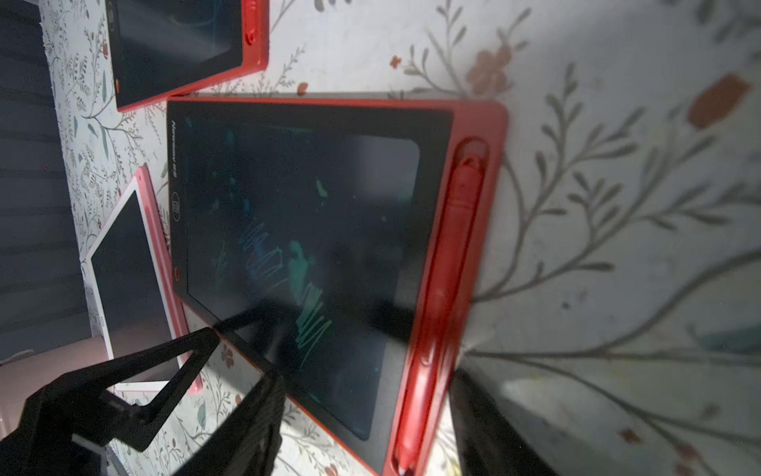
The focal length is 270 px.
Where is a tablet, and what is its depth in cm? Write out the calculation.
Pixel: (329, 199)
Opposite edges: (331, 433), (337, 100)
Apparent size = √((337 - 331)² + (433 - 100)²) = 333 px
Actual size ≈ 13.9 cm
Depth = focal length · actual size / apparent size = 270 · 13.9 / 333 = 11.3 cm
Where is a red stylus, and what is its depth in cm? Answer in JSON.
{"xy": [466, 181], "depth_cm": 8.1}
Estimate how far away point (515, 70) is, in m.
0.07
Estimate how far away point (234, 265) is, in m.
0.16
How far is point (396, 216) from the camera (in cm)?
9.5
